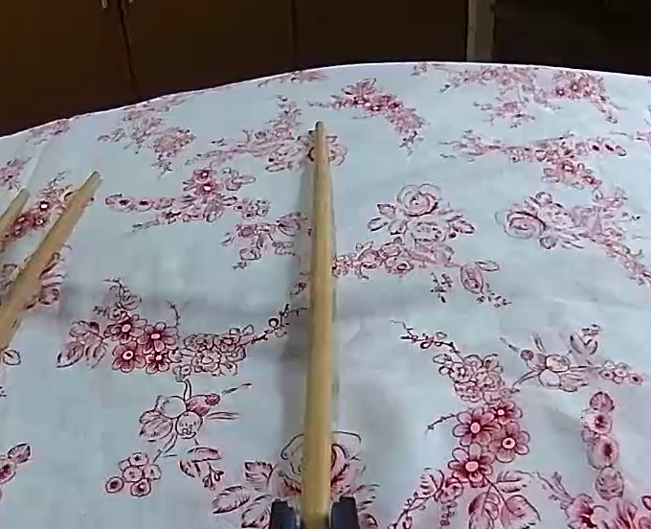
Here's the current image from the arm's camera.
point (209, 71) vs point (529, 113), which is further away
A) point (529, 113) B) point (209, 71)
Answer: B
How far away does point (242, 400) sit from the point where this was shot?
A) 0.153m B) 0.594m C) 1.171m D) 0.302m
Answer: A
Point (526, 433) — depth?
A) 0.255m B) 0.461m C) 0.078m D) 0.141m
Answer: D
